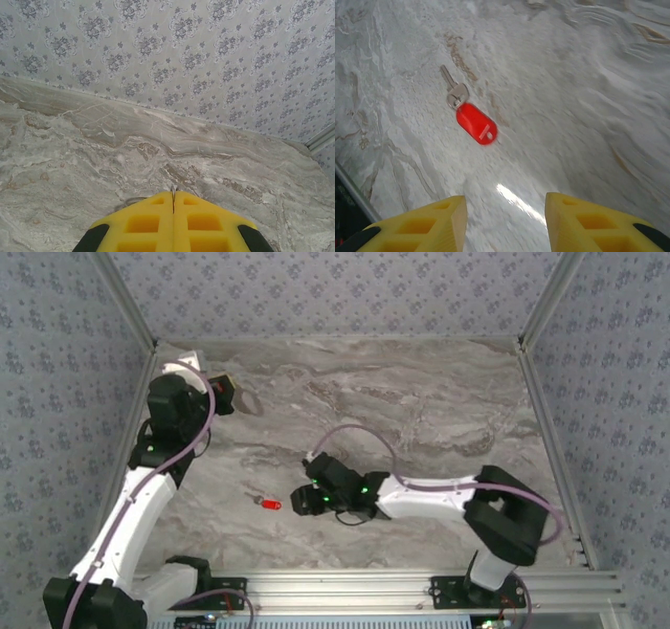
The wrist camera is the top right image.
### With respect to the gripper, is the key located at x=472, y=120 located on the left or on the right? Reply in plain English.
Left, no doubt.

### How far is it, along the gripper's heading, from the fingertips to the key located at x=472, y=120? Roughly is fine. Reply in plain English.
About 10 centimetres.

